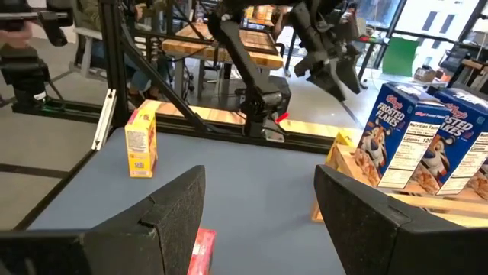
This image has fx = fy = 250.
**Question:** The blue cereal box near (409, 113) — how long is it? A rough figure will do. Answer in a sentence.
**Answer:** The estimate for the length of the blue cereal box near (409, 113) is 13 cm.

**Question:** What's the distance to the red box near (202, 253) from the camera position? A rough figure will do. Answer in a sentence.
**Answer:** In this image, the depth of the red box near (202, 253) is roughly 27 cm.

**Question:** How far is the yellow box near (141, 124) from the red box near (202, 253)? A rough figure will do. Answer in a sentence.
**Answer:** Taking depth into account, the yellow box near (141, 124) and the red box near (202, 253) are 28 cm apart.

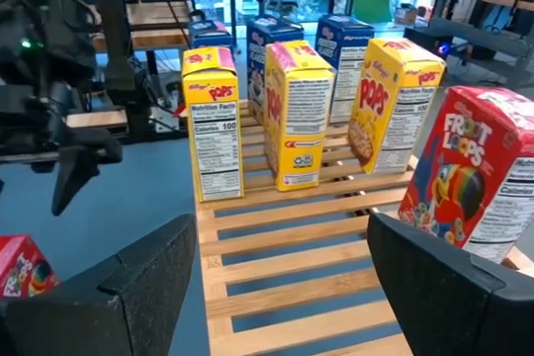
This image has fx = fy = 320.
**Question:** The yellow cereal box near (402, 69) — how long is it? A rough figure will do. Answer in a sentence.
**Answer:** The estimate for the length of the yellow cereal box near (402, 69) is 13 cm.

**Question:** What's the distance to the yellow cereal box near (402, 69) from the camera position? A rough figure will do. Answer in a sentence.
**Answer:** In this image, the depth of the yellow cereal box near (402, 69) is roughly 28 cm.

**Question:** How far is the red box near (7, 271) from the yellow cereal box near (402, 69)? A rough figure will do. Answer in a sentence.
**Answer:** Taking depth into account, the red box near (7, 271) and the yellow cereal box near (402, 69) are 41 cm apart.

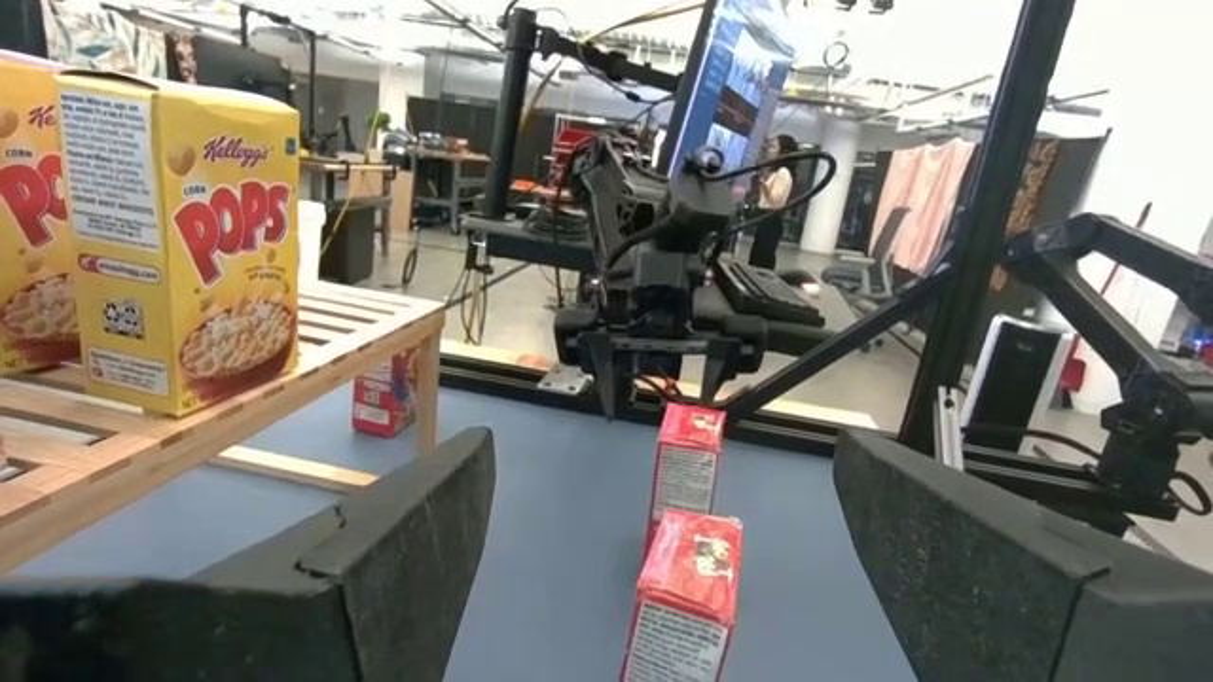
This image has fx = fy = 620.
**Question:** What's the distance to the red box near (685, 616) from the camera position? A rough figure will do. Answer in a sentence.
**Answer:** In this image, the depth of the red box near (685, 616) is roughly 25 cm.

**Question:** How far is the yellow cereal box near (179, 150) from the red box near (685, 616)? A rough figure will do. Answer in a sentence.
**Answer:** Taking depth into account, the yellow cereal box near (179, 150) and the red box near (685, 616) are 26 cm apart.

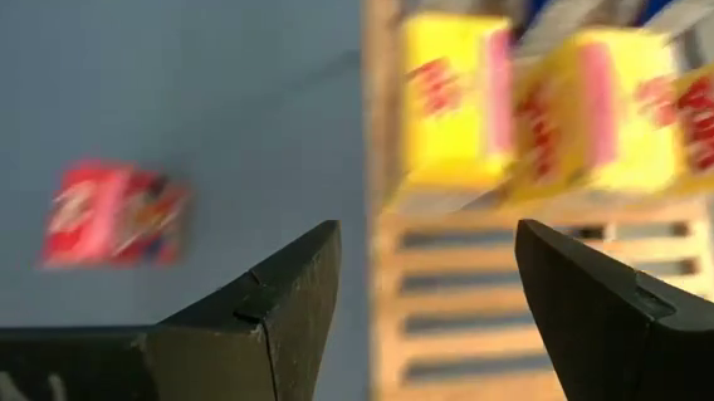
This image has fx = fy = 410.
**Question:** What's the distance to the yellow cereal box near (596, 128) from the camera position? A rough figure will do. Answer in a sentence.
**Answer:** In this image, the depth of the yellow cereal box near (596, 128) is roughly 17 cm.

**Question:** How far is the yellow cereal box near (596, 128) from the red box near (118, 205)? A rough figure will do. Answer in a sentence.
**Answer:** Taking depth into account, the yellow cereal box near (596, 128) and the red box near (118, 205) are 32 cm apart.

